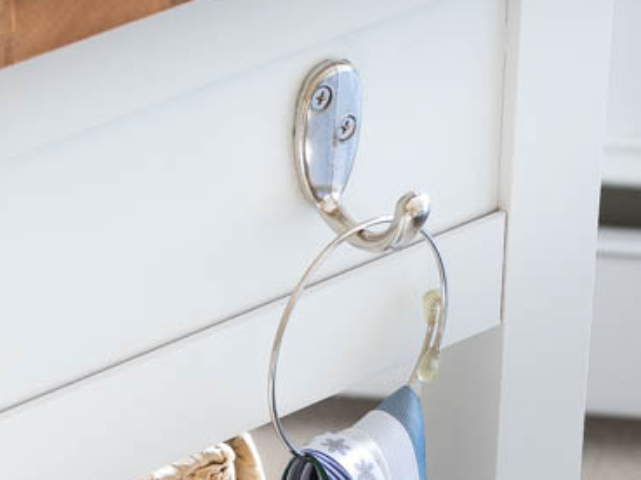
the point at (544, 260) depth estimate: 1.44 metres
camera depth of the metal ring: 1.37 metres
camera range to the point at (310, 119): 1.34 metres
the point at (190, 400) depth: 1.38 metres
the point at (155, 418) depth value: 1.37 metres
